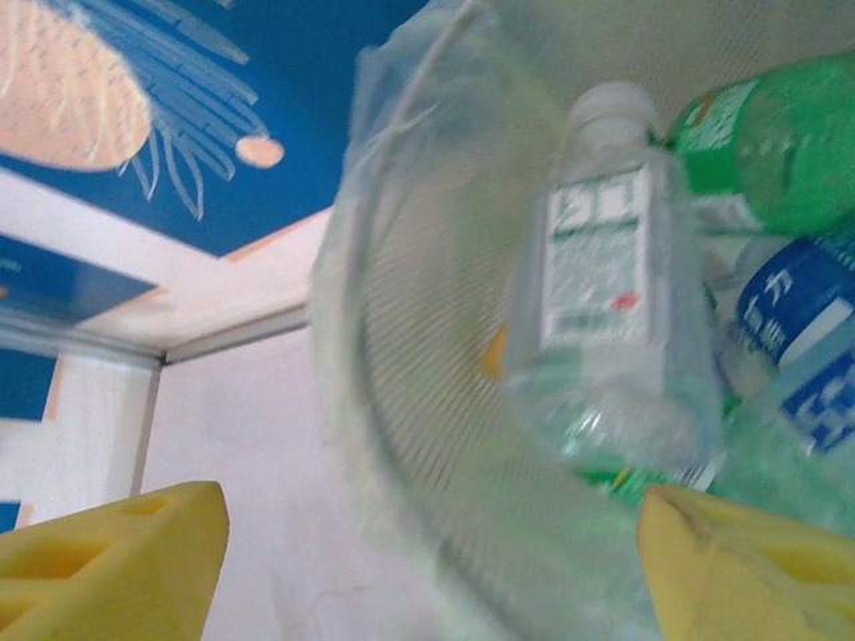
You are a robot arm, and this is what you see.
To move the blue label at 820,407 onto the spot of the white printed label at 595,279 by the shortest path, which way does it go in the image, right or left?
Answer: left
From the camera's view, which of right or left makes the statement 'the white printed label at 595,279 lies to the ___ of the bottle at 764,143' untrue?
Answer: right
